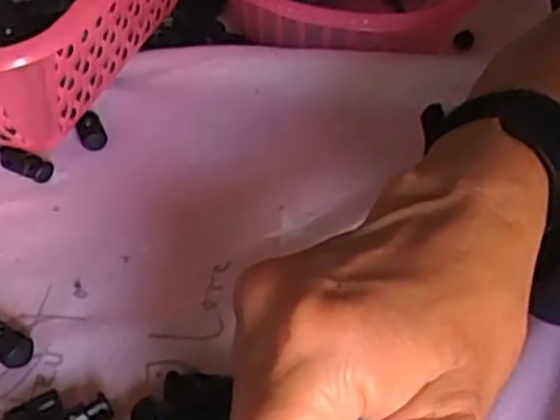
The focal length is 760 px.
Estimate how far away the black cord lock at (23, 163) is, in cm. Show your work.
Edge pixels: (0, 153), (52, 175)
Physical size ≈ 3.0 cm
Size in pixels = √((52 - 0)² + (175 - 153)²) = 56 px
Distance from the camera = focal length · physical size / size in pixels = 760 · 3.0 / 56 = 40.7 cm
